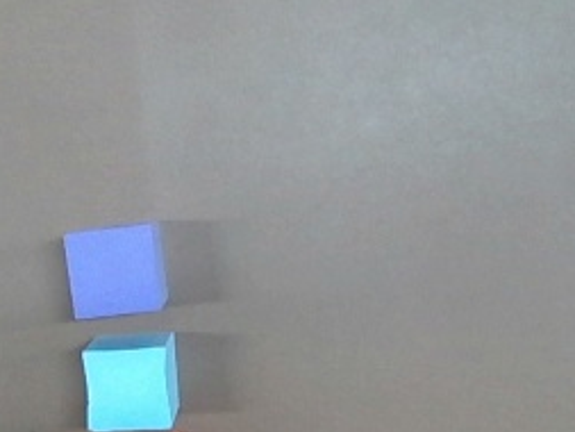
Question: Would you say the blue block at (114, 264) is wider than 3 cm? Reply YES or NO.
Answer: YES

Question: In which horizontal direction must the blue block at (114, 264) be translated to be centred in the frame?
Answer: Right

